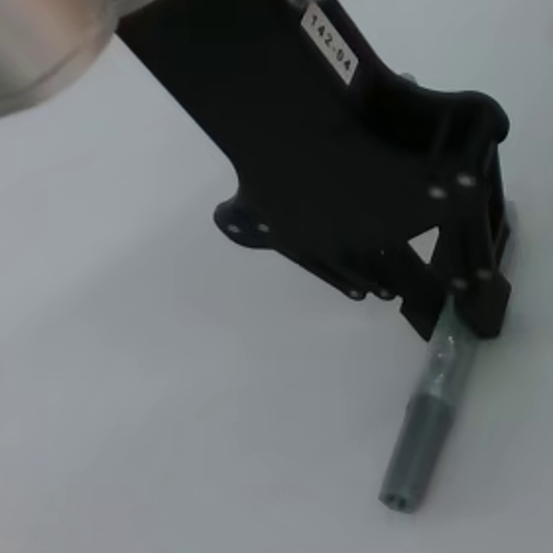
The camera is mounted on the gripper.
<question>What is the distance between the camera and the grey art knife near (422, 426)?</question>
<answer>Approximately 326 mm</answer>
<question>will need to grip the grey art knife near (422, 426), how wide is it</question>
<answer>Approximately 13 mm</answer>
